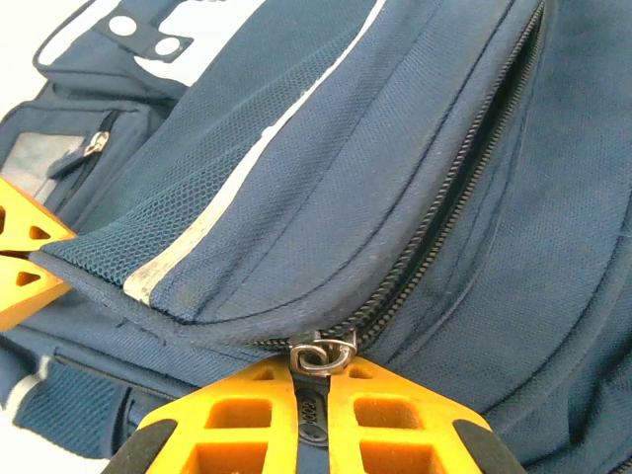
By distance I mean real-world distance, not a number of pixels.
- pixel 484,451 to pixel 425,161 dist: 5.8 cm
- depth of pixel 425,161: 8.8 cm
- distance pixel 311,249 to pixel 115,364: 10.4 cm
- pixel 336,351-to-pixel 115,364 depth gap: 6.0 cm
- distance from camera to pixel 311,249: 8.1 cm
